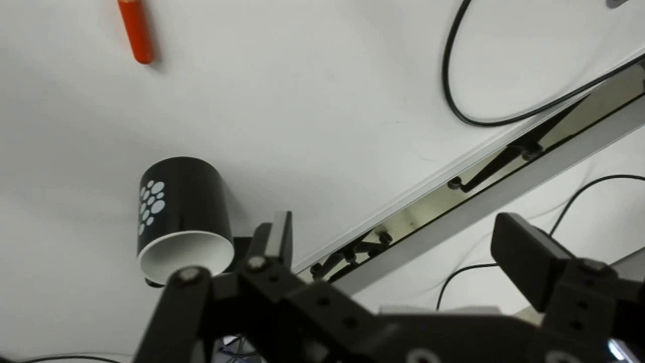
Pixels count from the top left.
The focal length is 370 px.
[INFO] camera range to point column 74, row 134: 0.318 metres
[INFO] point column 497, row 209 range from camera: 0.627 metres
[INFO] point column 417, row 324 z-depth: 0.092 metres
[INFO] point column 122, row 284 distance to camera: 0.468 metres
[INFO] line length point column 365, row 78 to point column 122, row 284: 0.389 metres
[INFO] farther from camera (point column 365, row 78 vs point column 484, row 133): point column 484, row 133
